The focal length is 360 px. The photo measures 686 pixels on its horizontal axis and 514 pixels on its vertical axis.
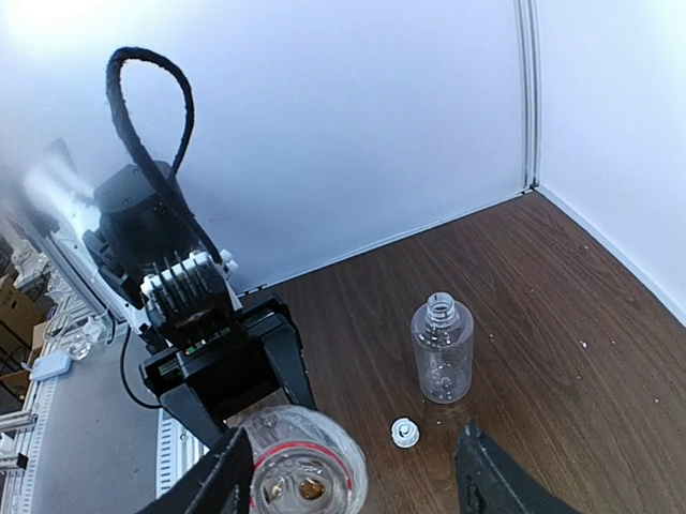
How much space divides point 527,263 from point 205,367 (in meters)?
0.552

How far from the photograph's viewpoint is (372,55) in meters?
0.537

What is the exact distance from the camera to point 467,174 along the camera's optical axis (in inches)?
28.40

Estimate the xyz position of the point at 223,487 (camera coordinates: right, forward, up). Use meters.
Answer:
(-0.029, 0.070, -0.055)

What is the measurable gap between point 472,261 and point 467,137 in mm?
254

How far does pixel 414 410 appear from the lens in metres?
0.439

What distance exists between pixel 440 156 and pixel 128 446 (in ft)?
2.541

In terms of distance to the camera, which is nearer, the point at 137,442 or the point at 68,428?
the point at 137,442

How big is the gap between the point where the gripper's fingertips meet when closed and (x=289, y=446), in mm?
34

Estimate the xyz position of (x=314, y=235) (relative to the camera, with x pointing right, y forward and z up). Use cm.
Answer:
(-6.6, 70.9, 3.9)

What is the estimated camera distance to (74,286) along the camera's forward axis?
613 mm

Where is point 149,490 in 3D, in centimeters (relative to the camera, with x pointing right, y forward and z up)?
(-29.5, 40.4, -35.0)

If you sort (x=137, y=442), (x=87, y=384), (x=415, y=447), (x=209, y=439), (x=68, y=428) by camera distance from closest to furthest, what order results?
(x=209, y=439)
(x=415, y=447)
(x=137, y=442)
(x=68, y=428)
(x=87, y=384)

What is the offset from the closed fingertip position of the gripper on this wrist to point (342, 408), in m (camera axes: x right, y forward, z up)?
(-0.009, 0.373, -0.154)

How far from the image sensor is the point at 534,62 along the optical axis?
58.4 cm

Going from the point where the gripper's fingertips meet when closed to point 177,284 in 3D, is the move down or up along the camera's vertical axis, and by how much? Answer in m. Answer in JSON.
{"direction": "up", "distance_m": 0.043}

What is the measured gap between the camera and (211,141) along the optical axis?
0.550 meters

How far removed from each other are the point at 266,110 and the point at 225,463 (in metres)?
0.562

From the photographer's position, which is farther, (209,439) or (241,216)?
(241,216)

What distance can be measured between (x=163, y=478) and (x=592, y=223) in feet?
2.860

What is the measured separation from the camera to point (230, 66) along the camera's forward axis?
49.0 centimetres

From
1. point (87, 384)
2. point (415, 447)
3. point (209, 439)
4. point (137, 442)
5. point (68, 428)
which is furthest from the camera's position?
point (87, 384)

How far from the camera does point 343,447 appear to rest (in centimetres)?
11.9

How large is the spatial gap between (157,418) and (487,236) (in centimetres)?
66.8

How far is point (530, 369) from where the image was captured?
434 mm

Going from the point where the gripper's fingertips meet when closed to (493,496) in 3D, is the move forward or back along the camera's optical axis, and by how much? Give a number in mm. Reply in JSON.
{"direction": "back", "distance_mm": 27}

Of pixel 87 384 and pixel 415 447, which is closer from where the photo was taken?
pixel 415 447
